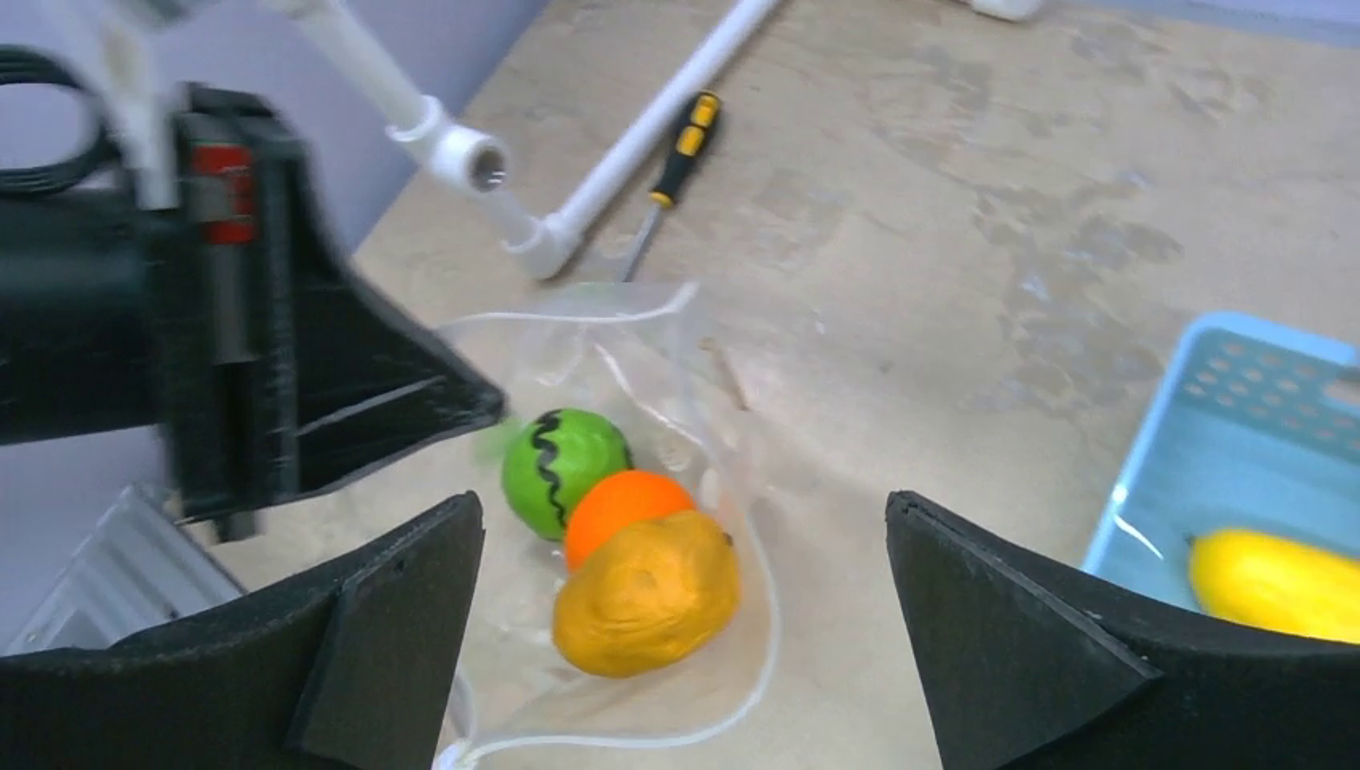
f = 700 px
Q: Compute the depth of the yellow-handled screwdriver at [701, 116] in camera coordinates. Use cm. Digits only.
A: 54.3
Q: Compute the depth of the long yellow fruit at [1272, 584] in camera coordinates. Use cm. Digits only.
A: 31.3
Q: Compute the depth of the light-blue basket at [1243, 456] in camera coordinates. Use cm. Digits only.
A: 37.8
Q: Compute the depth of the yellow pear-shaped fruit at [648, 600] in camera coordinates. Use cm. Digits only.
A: 28.5
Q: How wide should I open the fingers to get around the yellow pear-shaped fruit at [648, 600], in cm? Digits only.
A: 8.3
